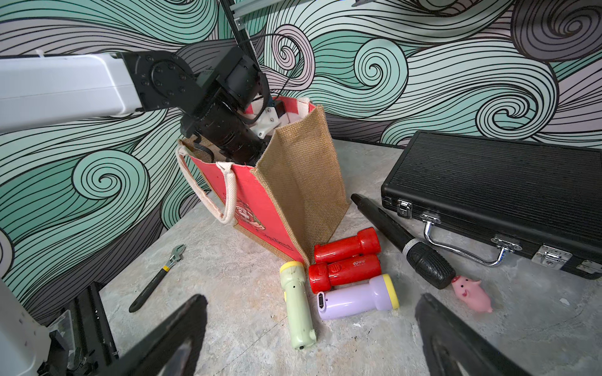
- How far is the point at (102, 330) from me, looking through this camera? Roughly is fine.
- 44 centimeters.
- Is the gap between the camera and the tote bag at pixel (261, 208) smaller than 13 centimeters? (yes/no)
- No.
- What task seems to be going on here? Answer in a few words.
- Packing or unpacking a bag
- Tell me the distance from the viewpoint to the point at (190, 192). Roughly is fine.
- 70 centimeters.
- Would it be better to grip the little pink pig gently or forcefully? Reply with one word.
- Gently
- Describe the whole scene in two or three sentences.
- A grey surface holds a red and tan bag, several flashlights, a wrench, a small pink pig figure and a black case with silver latches. A robot arm with a black gripper reaches into the bag. Behind everything is a backdrop with swirling green, white and mauve patterns.
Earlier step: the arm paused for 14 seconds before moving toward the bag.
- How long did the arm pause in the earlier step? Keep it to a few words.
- 14 seconds
